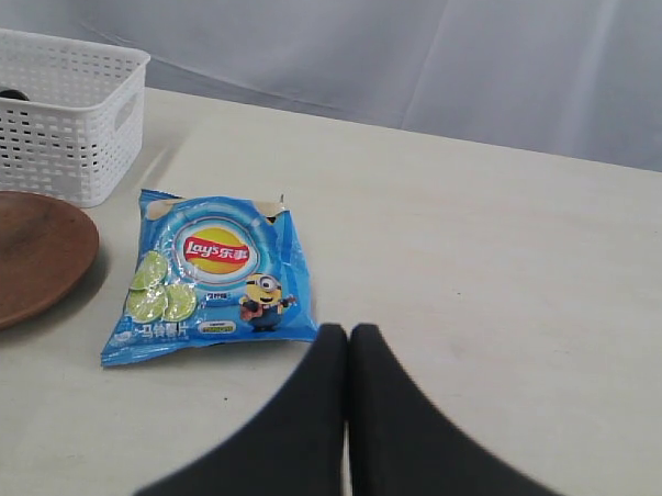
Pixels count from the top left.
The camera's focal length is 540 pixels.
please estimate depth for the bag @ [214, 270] 355 millimetres
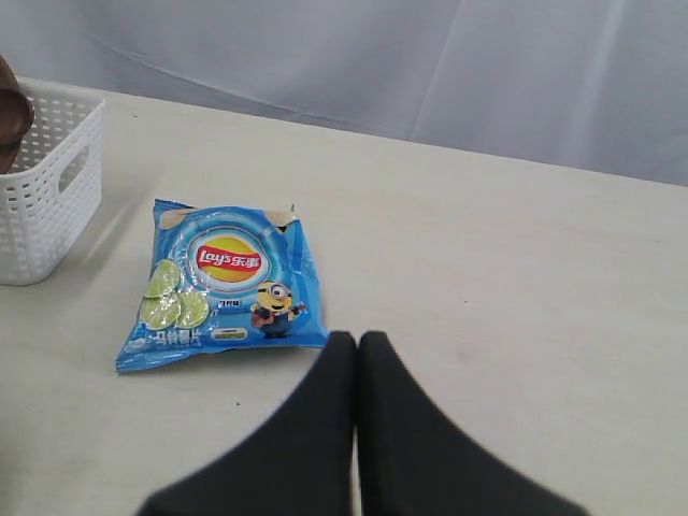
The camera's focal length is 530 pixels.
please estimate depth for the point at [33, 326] 354 millimetres
